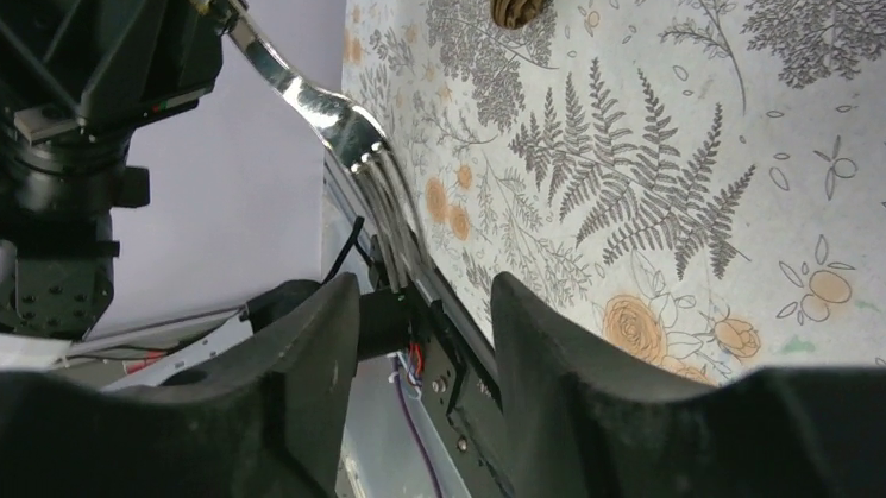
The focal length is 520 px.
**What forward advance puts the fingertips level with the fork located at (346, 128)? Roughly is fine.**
About 4 cm.

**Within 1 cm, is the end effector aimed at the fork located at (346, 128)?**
nope

